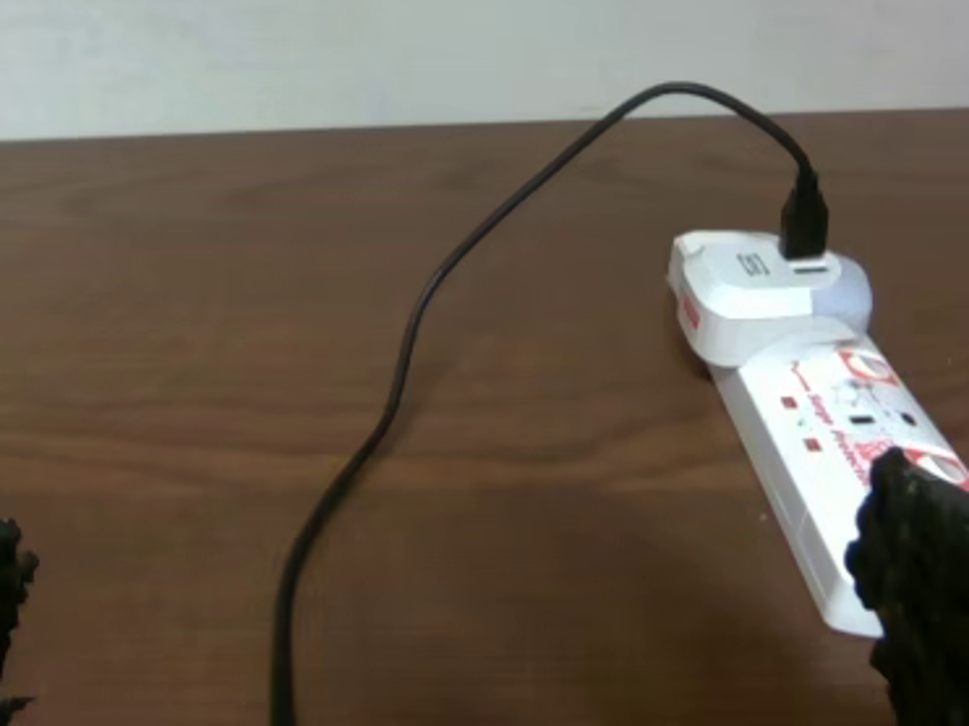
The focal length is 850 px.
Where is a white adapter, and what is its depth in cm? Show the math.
Position in the image: (774, 312)
Edge pixels: (748, 451), (898, 377)
Apparent size = √((898 - 748)² + (451 - 377)²) = 167 px
Physical size ≈ 6.7 cm
Depth = focal length · physical size / apparent size = 850 · 6.7 / 167 = 34.1 cm
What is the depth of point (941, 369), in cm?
36.5
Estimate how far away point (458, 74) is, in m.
0.605
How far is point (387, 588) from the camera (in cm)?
28.5
